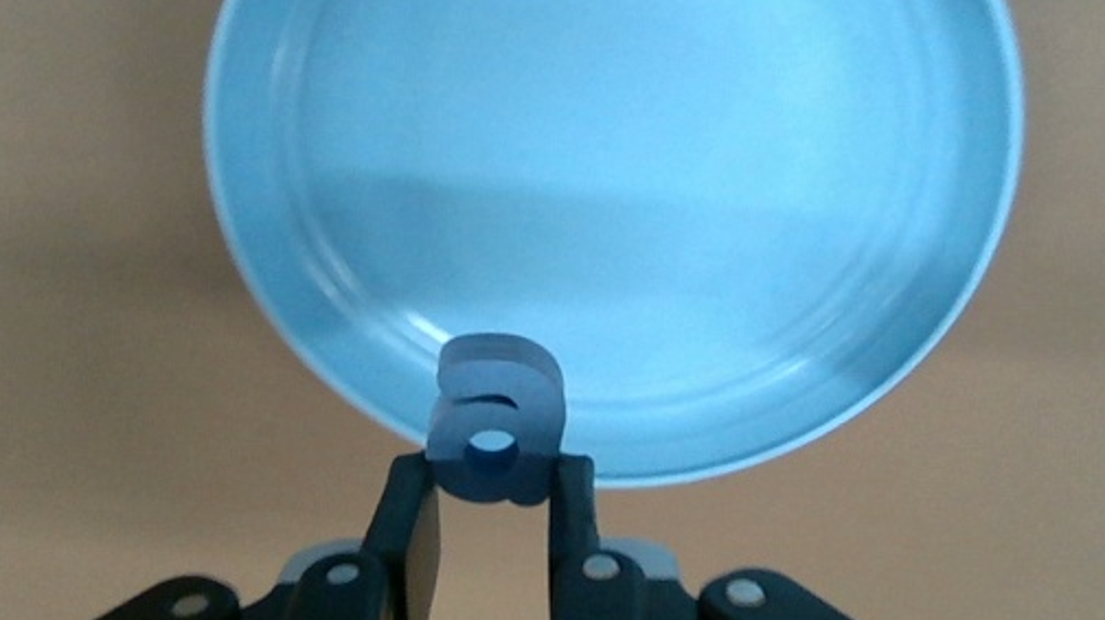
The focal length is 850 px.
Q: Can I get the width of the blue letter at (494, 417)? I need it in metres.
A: 0.023 m
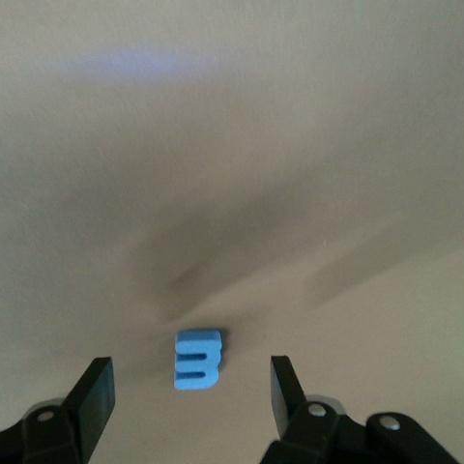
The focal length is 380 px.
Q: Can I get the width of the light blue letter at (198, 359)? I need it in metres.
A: 0.025 m
